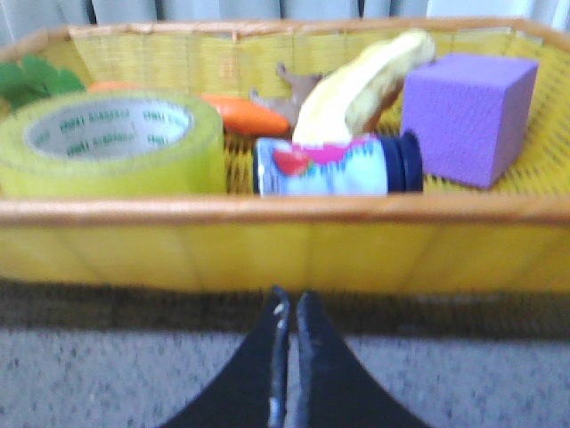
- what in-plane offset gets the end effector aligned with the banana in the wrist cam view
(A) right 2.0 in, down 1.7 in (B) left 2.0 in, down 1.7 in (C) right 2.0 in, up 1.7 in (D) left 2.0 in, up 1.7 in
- (C)
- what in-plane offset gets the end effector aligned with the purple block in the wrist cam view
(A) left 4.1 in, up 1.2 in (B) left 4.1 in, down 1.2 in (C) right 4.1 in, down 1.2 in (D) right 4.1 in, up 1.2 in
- (D)
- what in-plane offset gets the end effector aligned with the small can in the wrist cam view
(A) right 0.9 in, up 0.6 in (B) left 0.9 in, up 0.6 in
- (A)
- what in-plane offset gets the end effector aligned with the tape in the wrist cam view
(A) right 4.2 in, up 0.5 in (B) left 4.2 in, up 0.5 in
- (B)
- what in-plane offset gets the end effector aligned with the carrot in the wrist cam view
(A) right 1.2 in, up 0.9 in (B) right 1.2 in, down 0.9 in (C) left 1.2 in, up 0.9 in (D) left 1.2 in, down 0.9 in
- (C)
